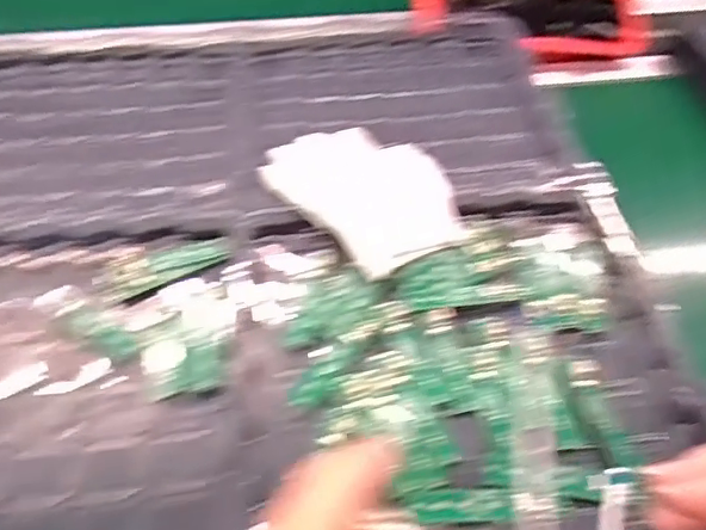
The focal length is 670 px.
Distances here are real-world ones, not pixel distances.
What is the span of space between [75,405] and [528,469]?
275 millimetres

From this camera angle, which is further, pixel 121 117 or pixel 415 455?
pixel 121 117

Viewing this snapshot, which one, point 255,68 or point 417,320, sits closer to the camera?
point 417,320

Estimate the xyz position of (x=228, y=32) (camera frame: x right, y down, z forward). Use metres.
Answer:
(-0.126, -0.234, 0.680)

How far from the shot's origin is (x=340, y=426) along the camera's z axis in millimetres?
397

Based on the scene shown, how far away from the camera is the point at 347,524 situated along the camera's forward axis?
158 millimetres

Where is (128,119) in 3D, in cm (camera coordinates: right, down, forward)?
(-20.0, -12.9, 60.2)

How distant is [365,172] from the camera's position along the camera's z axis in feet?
1.746

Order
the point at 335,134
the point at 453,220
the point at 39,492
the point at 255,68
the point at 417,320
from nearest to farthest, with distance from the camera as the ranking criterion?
the point at 39,492
the point at 417,320
the point at 453,220
the point at 335,134
the point at 255,68

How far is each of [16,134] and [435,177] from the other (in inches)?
14.53

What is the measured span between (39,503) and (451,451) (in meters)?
0.229

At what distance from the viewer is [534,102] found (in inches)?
23.44

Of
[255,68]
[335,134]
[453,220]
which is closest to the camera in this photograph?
[453,220]

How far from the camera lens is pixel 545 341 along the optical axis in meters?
0.438

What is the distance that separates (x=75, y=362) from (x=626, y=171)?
57.3 centimetres

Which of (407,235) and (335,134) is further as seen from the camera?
(335,134)

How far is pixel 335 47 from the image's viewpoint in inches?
27.00

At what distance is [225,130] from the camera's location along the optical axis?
22.91 inches

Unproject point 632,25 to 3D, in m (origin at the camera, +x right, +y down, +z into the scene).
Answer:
(0.319, -0.272, 0.766)

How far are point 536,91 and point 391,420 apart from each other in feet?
1.126

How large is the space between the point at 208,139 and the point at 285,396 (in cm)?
26.3

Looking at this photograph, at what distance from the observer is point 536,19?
2.458 ft

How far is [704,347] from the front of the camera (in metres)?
0.639
